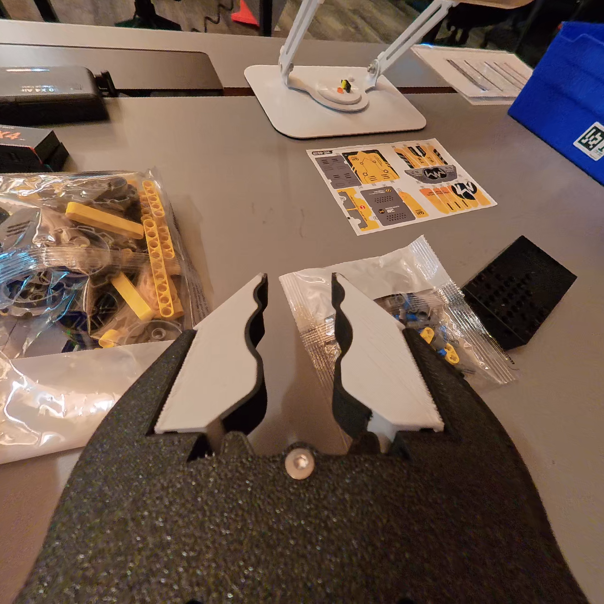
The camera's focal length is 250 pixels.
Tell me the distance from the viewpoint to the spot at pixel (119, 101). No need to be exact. ~27 cm
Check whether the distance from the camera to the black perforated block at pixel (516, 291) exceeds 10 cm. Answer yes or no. Yes
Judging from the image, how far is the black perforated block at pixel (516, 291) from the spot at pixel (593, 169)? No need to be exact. ~34 cm
